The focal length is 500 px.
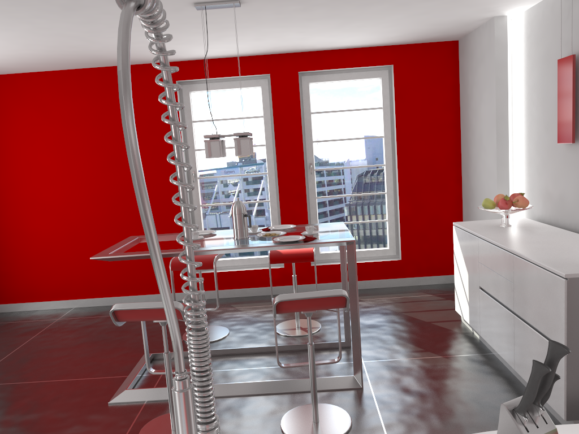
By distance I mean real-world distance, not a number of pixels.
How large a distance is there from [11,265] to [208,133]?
8.75ft

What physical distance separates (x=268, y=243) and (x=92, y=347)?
7.19 feet

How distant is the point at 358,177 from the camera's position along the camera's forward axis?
556 cm

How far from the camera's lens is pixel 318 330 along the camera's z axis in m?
4.40

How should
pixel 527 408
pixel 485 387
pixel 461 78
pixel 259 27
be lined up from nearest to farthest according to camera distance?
1. pixel 527 408
2. pixel 485 387
3. pixel 259 27
4. pixel 461 78

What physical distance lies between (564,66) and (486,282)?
161 cm

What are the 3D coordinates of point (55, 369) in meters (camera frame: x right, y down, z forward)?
(-1.86, 1.21, 3.97)

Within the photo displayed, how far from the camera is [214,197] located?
5.61m

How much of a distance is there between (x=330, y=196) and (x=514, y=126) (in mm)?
1987

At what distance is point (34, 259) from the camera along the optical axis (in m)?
5.60

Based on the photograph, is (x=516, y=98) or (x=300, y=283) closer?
(x=516, y=98)

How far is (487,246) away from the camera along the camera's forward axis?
139 inches

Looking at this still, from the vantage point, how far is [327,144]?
5.52 m

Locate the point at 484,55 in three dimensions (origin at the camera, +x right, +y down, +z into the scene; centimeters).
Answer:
(178, -147, 458)

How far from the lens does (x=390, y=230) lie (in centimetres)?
562

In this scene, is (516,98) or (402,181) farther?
(402,181)

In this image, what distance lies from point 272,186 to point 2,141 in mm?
2957

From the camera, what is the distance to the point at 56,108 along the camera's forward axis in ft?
17.6

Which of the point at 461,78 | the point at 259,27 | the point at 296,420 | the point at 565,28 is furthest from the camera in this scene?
the point at 461,78

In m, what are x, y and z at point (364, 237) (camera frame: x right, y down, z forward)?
(0.85, 0.23, 5.65)

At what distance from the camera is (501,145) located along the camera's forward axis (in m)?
4.44

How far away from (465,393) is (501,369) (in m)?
0.45

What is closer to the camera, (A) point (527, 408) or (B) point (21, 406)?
(A) point (527, 408)
